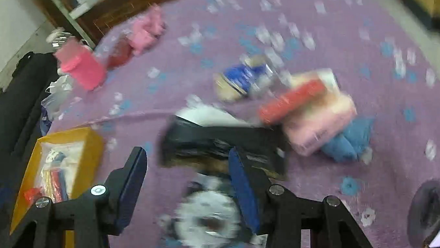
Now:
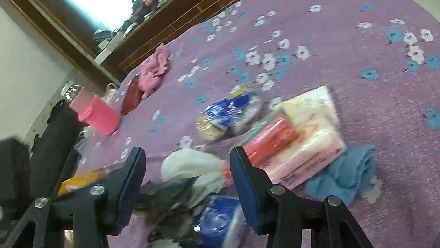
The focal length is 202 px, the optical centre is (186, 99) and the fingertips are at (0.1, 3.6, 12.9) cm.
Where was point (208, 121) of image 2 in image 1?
[227, 83]
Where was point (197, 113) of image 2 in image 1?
[205, 75]
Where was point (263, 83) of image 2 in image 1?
[273, 59]
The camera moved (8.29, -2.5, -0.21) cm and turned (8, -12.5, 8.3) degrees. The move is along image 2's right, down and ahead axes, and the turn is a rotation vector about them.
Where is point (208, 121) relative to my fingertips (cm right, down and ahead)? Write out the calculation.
In image 1: (227, 83)
Lens distortion: small
Without the rotation = (227, 83) rotated by (-8, 12.5, -8.3) degrees = (275, 102)
Parallax in x = 275 - 208 = 67 px
Pixels from centre = 275 - 186 = 89 px
Depth = (focal length · move right - pixels from centre · move ahead) / parallax = (202 · 8.29 - 89 · (-0.21)) / 67 = (1674.58 - (-18.69)) / 67 = 1693.27 / 67 = 25.3 cm
Right of the camera = (x - centre x) · depth / focal length = (208 - 186) · 25.3 / 202 = 2.8 cm
Down from the camera = (y - centre y) · depth / focal length = (121 - 99) · 25.3 / 202 = 2.8 cm
From the fingertips = (right, down, depth) - fingertips = (2.8, 2.8, 25.3) - (0.1, 3.6, 12.9) = (2.7, -0.8, 12.4) cm
Is that point where the fingertips would close? no
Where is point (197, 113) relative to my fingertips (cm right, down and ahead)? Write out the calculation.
In image 1: (205, 75)
Lens distortion: small
Without the rotation = (205, 75) rotated by (-8, 12.5, -8.3) degrees = (249, 97)
Parallax in x = 249 - 197 = 52 px
Pixels from centre = 249 - 186 = 63 px
Depth = (focal length · move right - pixels from centre · move ahead) / parallax = (202 · 8.29 - 63 · (-0.21)) / 52 = (1674.58 - (-13.23)) / 52 = 1687.81 / 52 = 32.5 cm
Right of the camera = (x - centre x) · depth / focal length = (197 - 186) · 32.5 / 202 = 1.8 cm
Down from the camera = (y - centre y) · depth / focal length = (113 - 99) · 32.5 / 202 = 2.3 cm
From the fingertips = (right, down, depth) - fingertips = (1.8, 2.3, 32.5) - (0.1, 3.6, 12.9) = (1.7, -1.3, 19.6) cm
Is that point where the fingertips would close? no
